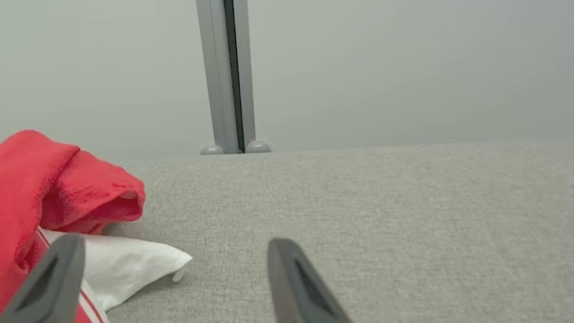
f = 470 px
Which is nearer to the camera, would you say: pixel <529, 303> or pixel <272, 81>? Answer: Pixel <529, 303>
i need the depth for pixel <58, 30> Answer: 0.65 m
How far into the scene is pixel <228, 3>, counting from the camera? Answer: 0.66 m
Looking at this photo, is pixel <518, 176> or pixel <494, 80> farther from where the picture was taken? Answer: Pixel <494, 80>
